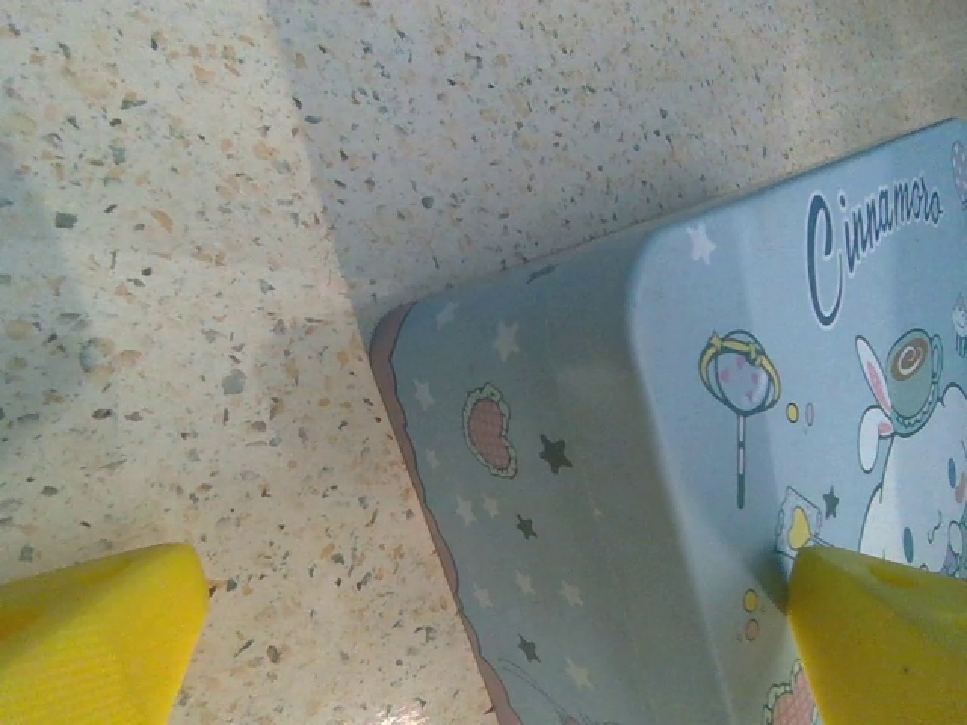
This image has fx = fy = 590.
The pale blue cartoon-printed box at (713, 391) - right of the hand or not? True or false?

true

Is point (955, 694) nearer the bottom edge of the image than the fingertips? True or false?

true

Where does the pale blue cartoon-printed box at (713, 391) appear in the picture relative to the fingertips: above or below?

above

